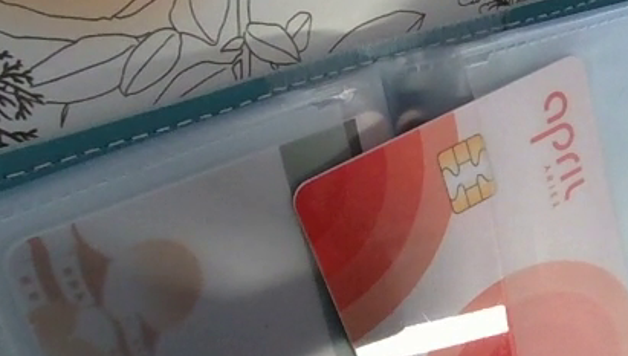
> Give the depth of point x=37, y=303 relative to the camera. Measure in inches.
Looks like 3.6 inches.
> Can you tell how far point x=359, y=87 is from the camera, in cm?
10.3 centimeters.
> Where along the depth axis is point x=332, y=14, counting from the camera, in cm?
Close to 10.3 centimeters.
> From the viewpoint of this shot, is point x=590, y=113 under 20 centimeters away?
Yes.
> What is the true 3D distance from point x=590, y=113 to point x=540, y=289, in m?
Just about 0.032 meters.
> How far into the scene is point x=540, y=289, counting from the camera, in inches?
It's roughly 4.5 inches from the lens.
